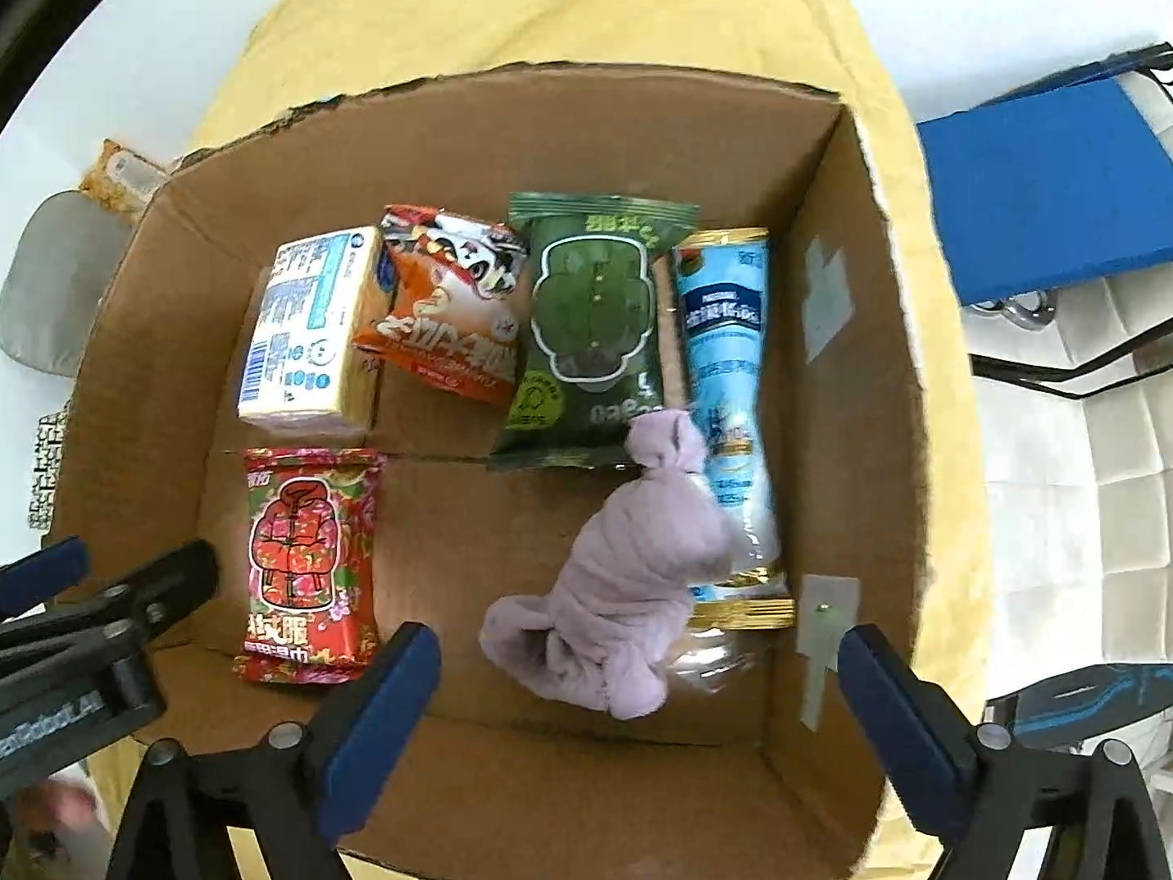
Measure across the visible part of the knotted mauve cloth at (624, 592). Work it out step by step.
Real span ≈ 9.5 cm
Edges: (543, 698), (708, 485)
Span in pixels = √((708 − 543)² + (698 − 485)²) = 269 px
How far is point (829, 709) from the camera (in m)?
0.142
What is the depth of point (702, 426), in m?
0.193
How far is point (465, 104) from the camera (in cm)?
13.9
